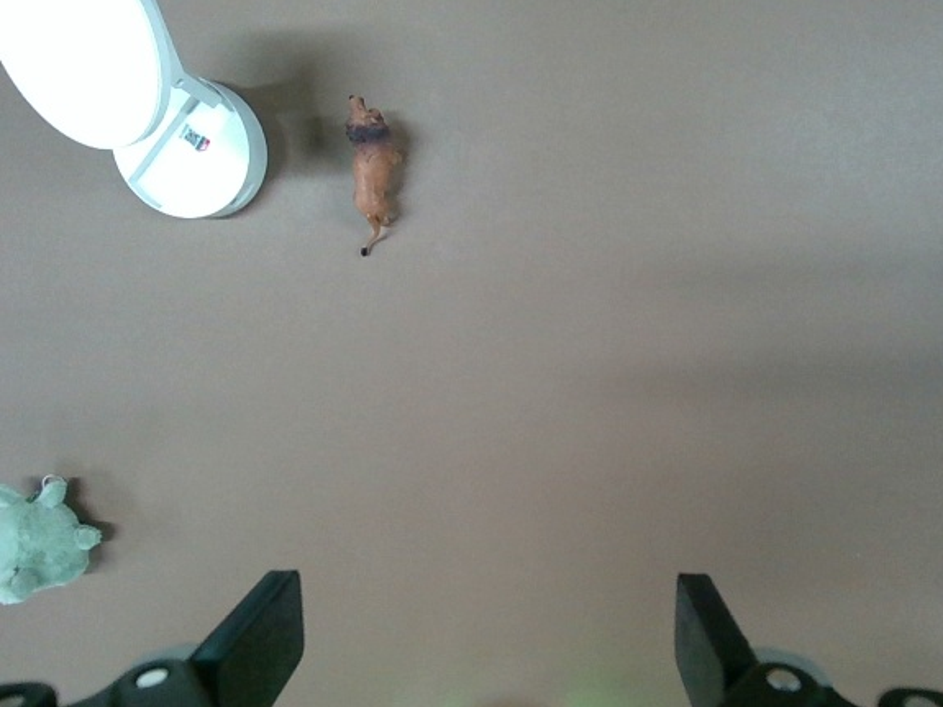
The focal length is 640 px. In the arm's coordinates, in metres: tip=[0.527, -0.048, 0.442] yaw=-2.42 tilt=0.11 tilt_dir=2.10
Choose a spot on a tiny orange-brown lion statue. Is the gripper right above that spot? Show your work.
Tiny orange-brown lion statue: at (378, 156)
Where the gripper would land: (529, 345)
Error right in the image ≈ -0.118 m
Error up in the image ≈ 0.165 m
Image right, in the arm's axes = (cos(yaw), sin(yaw)) = (cos(-2.42), sin(-2.42)) = (-0.751, -0.661)
Image up, in the arm's axes = (-sin(yaw), cos(yaw)) = (0.661, -0.751)
Move = error right × image right + error up × image up = -0.118 × (-0.751, -0.661) + 0.165 × (0.661, -0.751) = (0.198, -0.046) m
New position = tip + move = (0.527, -0.048) + (0.198, -0.046) = (0.725, -0.094) m
Length of the move = √(0.198² + (-0.046)²) = 0.203 m
Lined up (within 0.02 m)? 0.203 ≥ 0.02, so no
